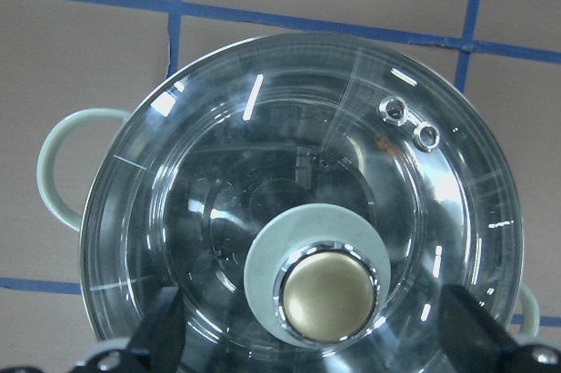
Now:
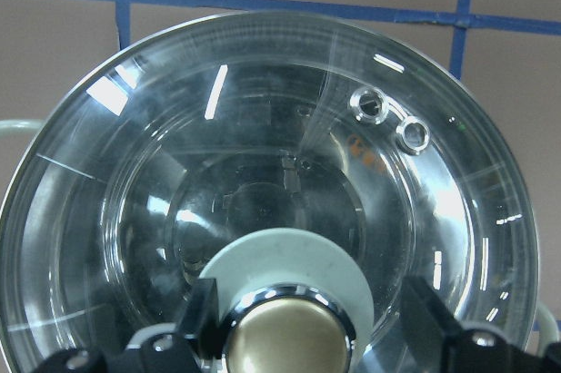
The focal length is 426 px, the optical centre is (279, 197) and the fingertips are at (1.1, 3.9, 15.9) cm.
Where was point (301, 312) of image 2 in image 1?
[339, 263]
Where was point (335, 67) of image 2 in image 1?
[357, 78]
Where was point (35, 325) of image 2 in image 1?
[108, 287]
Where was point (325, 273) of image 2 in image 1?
[356, 240]
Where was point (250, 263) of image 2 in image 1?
[296, 230]
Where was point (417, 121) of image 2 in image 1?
[431, 125]
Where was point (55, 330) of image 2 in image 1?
[120, 292]
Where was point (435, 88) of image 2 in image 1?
[445, 101]
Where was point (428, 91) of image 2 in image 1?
[439, 102]
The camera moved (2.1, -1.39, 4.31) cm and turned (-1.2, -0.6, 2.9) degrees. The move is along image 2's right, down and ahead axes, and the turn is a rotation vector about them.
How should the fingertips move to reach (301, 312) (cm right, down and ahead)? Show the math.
Match in image 1: (339, 263)
Lens distortion: small
Without the rotation = (339, 263) rotated by (1.2, 0.6, -2.9) degrees = (346, 251)
Disparity in y = 251 − 312 = -61 px
Pixels from centre = 251 − 197 = 54 px
Depth = (focal length × move down − pixels from centre × move ahead) / disparity = (426 × (-1.39) − 54 × 4.31) / (-61) = (-592.14 − 232.74) / (-61) = -824.88 / (-61) = 13.5 cm
Right of the camera = (x − centre x) × depth / focal length = (301 − 279) × 13.5 / 426 = 0.7 cm
Down from the camera = (y − centre y) × depth / focal length = (312 − 197) × 13.5 / 426 = 3.6 cm
From the fingertips = (right, down, depth) − fingertips = (0.7, 3.6, 13.5) − (1.1, 3.9, 15.9) = (-0.4, -0.3, -2.4) cm
If I closed now, would that point be between the fingertips? yes
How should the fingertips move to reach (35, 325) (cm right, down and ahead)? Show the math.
Match in image 1: (108, 287)
Lens distortion: small
Without the rotation = (108, 287) rotated by (1.2, 0.6, -2.9) degrees = (118, 286)
Disparity in x = 118 − 35 = 83 px
Pixels from centre = 118 − 279 = -161 px
Depth = (focal length × move right − pixels from centre × move ahead) / disparity = (426 × 2.1 − (-161) × 4.31) / 83 = (894.6 − (-693.91)) / 83 = 1588.51 / 83 = 19.1 cm
Right of the camera = (x − centre x) × depth / focal length = (35 − 279) × 19.1 / 426 = -10.9 cm
Down from the camera = (y − centre y) × depth / focal length = (325 − 197) × 19.1 / 426 = 5.7 cm
From the fingertips = (right, down, depth) − fingertips = (-10.9, 5.7, 19.1) − (1.1, 3.9, 15.9) = (-12.0, 1.8, 3.2) cm
If I closed now, would that point be between the fingertips? no
